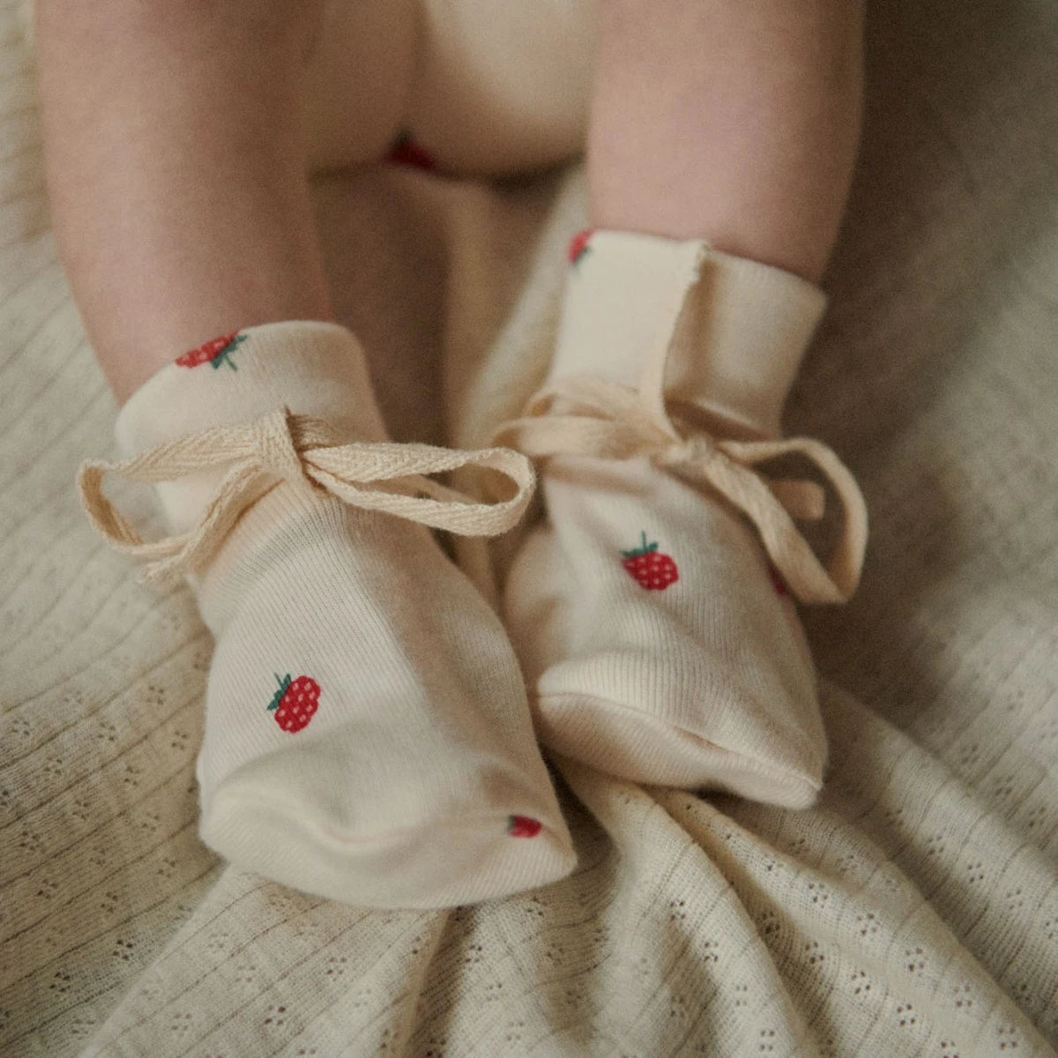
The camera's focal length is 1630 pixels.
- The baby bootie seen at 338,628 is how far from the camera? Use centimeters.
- roughly 27 centimeters
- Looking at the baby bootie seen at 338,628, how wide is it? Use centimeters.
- roughly 6 centimeters
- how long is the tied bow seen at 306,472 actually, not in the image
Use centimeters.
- roughly 8 centimeters
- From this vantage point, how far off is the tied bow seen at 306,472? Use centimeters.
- roughly 28 centimeters
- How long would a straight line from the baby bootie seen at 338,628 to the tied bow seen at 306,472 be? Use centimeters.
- roughly 3 centimeters
